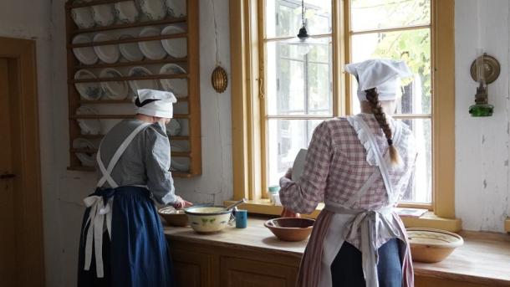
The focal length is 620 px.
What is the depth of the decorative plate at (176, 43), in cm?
375.2
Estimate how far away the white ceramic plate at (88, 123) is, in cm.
423.0
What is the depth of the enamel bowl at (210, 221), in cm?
321.5
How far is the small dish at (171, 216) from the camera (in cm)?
347.1
